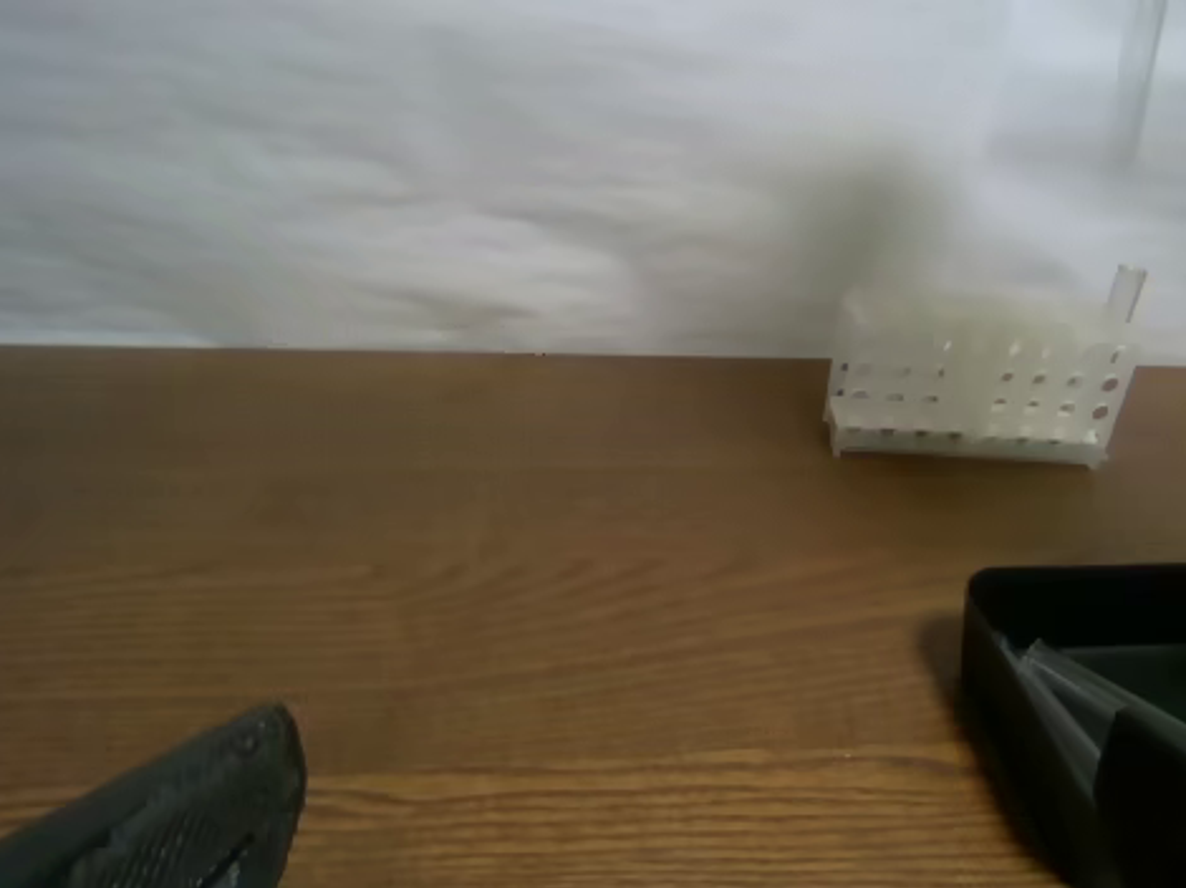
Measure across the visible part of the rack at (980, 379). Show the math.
Physical size ≈ 18.1 cm
Edges: (837, 352), (1134, 367)
Size in pixels = sqrt((1134 - 837)^2 + (367 - 352)^2) = 297 px
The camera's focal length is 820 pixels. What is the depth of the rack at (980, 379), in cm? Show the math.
Depth = focal length * physical size / size in pixels = 820 * 18.1 / 297 = 50.0 cm
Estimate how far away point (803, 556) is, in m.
0.433
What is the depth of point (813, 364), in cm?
65.2
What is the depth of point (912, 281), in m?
0.633
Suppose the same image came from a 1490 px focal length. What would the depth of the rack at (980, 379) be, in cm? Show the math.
Depth = focal length * physical size / size in pixels = 1490 * 18.1 / 297 = 90.8 cm
